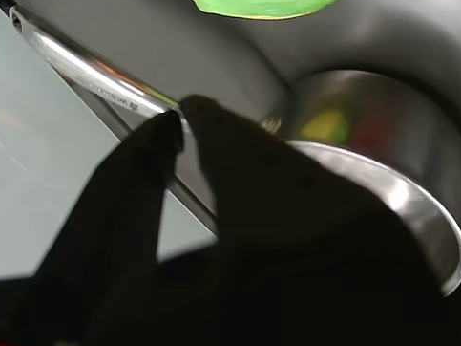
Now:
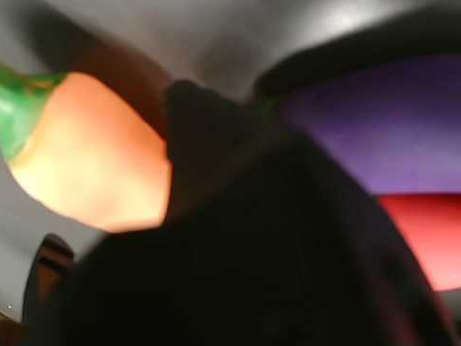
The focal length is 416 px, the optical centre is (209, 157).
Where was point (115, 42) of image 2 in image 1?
out of view
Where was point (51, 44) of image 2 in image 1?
out of view
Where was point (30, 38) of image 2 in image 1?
out of view
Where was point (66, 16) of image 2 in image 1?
out of view
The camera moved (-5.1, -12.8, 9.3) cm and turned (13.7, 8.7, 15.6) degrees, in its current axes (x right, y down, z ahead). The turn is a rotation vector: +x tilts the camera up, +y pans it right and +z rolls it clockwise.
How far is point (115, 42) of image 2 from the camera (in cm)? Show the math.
In image 1: out of view, so can't triangulate
Estimated depth ≈ 12.8 cm
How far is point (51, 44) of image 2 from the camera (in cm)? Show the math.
In image 1: out of view, so can't triangulate
Estimated depth ≈ 13.4 cm
